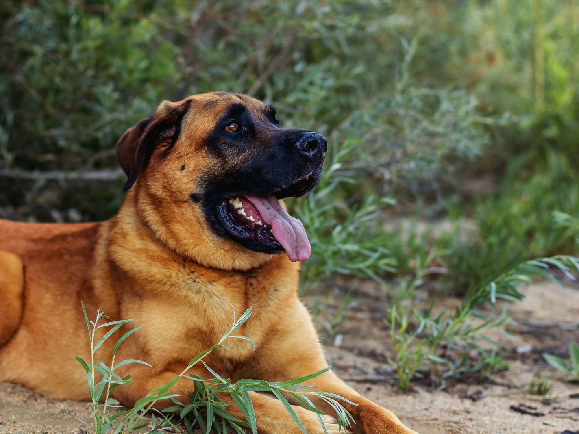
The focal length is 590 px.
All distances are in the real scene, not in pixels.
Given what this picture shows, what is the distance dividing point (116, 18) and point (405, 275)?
10.3 ft

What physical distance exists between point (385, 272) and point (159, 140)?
2.84 m

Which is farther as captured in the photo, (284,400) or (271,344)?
(271,344)

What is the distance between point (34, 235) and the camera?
128 inches

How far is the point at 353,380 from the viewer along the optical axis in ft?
10.5

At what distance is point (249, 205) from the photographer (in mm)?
2824

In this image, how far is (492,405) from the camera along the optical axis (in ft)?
9.57

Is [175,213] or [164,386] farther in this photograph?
[175,213]

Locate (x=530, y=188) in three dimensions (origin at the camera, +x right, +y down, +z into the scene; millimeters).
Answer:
(2532, -297, 6255)

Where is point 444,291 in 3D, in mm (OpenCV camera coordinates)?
(1222, 585, 4681)

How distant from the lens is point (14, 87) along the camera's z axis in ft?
16.2

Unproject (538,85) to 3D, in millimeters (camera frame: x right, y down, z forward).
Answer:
(3334, -1767, 7984)

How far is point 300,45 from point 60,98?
91.5 inches

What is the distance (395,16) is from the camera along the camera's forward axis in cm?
543

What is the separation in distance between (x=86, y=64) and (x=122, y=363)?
3.20 metres

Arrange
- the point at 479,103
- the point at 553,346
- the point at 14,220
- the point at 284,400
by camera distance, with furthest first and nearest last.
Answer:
1. the point at 479,103
2. the point at 14,220
3. the point at 553,346
4. the point at 284,400

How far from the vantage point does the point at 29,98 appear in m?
4.86

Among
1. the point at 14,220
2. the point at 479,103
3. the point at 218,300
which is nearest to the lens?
the point at 218,300

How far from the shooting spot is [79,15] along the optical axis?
4724mm

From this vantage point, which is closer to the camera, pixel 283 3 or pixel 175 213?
pixel 175 213

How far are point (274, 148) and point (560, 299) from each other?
3082 mm

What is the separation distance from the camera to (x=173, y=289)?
8.61ft

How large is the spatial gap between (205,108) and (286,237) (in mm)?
818
